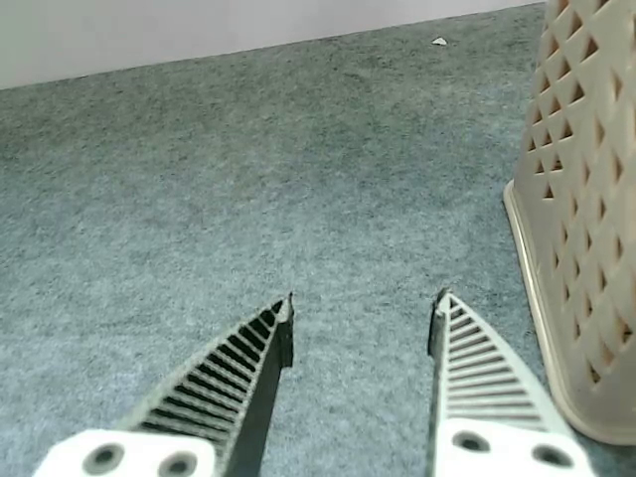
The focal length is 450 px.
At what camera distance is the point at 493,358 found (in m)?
0.092

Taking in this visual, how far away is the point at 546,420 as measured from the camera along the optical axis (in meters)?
0.075

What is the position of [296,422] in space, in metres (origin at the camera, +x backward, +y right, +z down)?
(-0.190, -0.009, 0.078)

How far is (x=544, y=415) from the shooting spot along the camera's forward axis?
7.6 cm

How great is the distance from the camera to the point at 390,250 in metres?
0.240

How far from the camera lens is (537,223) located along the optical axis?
0.201 meters

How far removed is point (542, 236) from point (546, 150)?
0.037m

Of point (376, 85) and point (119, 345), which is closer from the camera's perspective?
point (119, 345)

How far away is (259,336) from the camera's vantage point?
112 mm

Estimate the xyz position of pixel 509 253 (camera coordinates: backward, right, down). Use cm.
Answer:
(-22.6, 9.6, 0.8)

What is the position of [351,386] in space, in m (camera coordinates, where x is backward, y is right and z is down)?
(-0.196, 0.015, 0.065)

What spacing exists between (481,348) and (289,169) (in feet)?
0.723

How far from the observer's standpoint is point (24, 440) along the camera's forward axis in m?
0.205

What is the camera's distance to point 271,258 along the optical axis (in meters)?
0.250

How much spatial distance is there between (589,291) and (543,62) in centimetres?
9.5

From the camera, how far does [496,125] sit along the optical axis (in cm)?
29.2

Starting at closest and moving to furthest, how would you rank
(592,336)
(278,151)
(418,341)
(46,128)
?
(592,336)
(418,341)
(278,151)
(46,128)

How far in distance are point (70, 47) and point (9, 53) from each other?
2.43 inches

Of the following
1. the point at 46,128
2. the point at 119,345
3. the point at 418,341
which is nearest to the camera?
the point at 418,341

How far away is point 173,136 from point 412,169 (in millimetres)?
186

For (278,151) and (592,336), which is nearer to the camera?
(592,336)

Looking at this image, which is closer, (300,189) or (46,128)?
(300,189)

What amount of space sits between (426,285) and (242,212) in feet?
0.399
